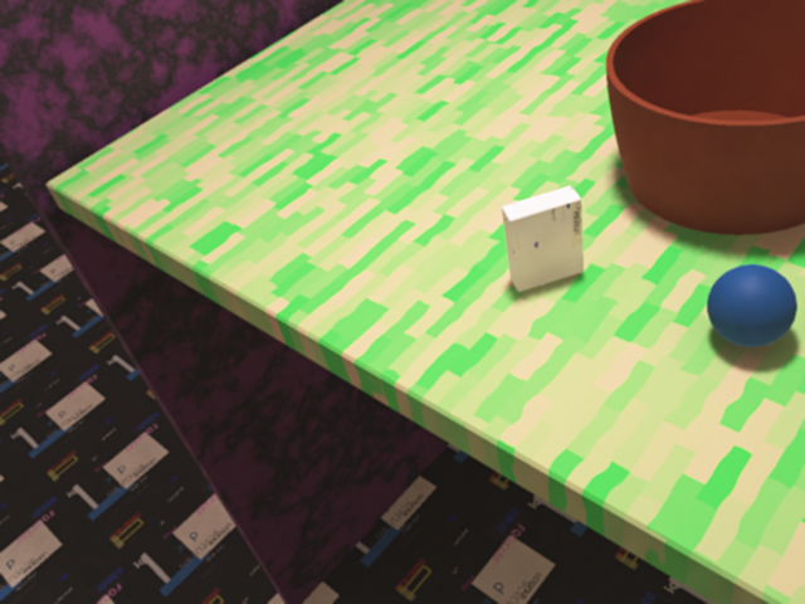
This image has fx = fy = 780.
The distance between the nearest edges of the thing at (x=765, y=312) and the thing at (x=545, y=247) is 7.9 centimetres.
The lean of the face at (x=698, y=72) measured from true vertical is 10 degrees.
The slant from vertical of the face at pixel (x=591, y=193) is 90 degrees.
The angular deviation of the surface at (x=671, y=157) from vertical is 8 degrees.
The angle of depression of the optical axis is 42 degrees.
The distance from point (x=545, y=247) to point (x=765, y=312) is 12.5 centimetres.
